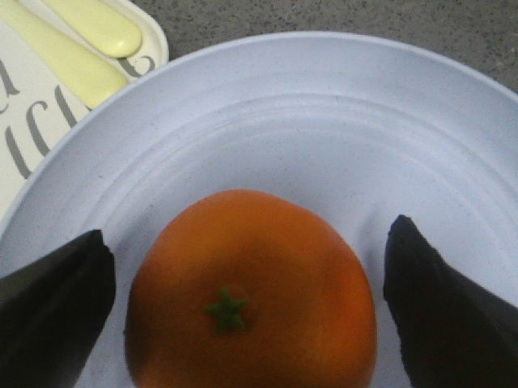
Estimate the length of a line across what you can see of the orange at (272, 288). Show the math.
Physical size: about 6.6 cm
Edge pixels: (132, 288), (369, 288)
Size in pixels = 369 - 132 = 237 px
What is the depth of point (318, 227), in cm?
11.2
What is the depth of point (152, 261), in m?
0.11
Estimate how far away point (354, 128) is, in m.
0.17
